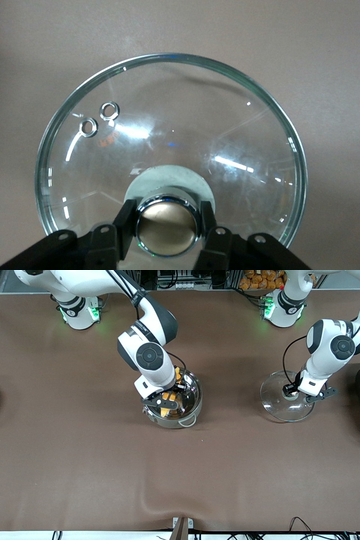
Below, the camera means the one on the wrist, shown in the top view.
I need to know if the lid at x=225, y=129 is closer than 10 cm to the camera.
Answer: No
